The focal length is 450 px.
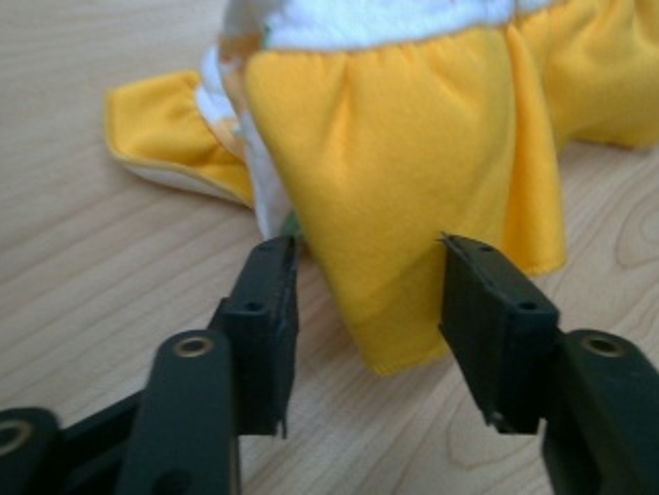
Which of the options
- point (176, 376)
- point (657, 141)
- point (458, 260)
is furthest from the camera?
point (657, 141)

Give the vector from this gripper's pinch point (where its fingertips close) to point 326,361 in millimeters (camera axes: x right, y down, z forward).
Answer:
(-10, 27, 21)

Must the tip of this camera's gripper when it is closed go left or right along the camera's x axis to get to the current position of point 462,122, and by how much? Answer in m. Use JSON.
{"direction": "right", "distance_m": 0.025}

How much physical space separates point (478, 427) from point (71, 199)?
0.491 feet

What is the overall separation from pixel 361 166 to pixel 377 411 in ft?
0.243

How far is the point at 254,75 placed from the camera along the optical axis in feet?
0.299

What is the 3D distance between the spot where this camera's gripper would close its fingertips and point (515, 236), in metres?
0.042

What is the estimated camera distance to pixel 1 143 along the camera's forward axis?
6.21 inches

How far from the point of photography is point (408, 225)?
9.4 centimetres

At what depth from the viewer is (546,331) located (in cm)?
7.0

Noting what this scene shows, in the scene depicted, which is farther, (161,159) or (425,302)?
(161,159)

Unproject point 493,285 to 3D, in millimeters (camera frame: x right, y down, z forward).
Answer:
(28, 7, 77)

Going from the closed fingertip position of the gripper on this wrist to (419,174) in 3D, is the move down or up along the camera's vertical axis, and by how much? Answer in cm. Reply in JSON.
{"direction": "up", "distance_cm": 2.3}

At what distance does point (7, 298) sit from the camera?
0.430ft

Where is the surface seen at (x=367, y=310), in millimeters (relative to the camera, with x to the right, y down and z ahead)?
(8, 14, 98)

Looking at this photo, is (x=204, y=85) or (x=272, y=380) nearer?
(x=272, y=380)

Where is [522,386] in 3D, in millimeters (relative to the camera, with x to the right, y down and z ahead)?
(32, 23, 74)

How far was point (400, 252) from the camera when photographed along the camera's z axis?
0.095m

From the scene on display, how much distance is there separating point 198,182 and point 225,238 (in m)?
0.021

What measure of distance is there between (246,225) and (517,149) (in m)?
0.089

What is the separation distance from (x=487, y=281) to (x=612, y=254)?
11.9cm

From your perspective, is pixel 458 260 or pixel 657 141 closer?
pixel 458 260

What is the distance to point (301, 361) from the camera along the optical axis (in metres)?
0.133

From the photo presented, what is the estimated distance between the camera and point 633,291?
16.0cm

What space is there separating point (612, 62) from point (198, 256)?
0.157 m

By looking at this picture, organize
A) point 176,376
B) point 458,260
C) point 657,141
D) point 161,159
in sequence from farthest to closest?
point 657,141 → point 161,159 → point 458,260 → point 176,376

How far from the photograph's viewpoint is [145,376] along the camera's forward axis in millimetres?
126
